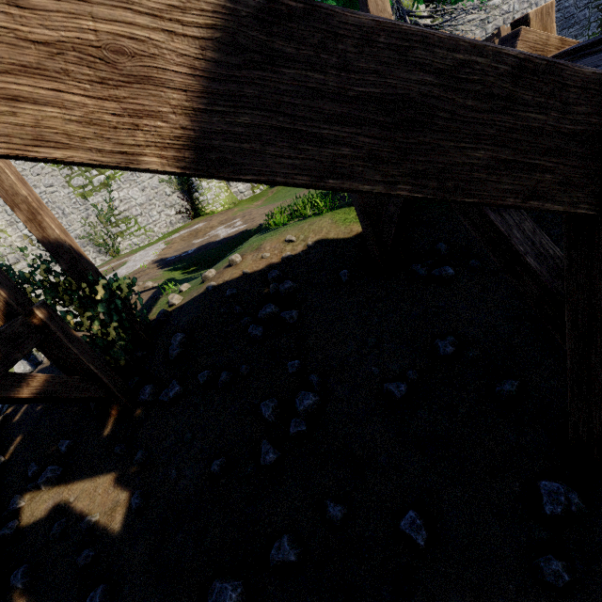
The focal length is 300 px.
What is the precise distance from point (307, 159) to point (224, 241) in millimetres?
14986

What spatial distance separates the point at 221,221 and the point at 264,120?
20.8m

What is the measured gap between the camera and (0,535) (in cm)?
386

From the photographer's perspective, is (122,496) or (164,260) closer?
(122,496)

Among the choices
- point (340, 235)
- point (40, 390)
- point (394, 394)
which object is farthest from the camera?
point (340, 235)

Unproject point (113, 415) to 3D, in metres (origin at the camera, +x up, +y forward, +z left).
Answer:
(-1.83, 4.83, 3.01)

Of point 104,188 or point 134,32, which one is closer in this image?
point 134,32

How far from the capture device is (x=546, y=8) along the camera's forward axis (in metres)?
3.73

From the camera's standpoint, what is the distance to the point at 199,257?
14.3 meters

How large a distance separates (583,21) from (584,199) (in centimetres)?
3611

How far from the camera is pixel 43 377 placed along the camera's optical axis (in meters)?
3.71

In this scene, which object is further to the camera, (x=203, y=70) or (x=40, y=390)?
(x=40, y=390)

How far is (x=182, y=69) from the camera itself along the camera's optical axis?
873 mm

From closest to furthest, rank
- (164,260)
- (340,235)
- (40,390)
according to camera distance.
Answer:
(40,390) < (340,235) < (164,260)

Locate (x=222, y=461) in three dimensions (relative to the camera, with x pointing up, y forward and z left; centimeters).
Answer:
(-187, 352, 92)

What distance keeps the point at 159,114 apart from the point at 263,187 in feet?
88.2

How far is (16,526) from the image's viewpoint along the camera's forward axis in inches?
155

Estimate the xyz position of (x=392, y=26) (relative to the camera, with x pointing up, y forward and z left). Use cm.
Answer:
(85, 94, -28)

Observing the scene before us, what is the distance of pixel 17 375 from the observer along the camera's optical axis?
3.42m

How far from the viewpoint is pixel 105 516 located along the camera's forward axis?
3623 millimetres

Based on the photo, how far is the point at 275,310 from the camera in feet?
16.3

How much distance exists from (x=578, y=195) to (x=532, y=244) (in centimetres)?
86

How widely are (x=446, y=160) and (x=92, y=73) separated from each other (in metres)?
1.17
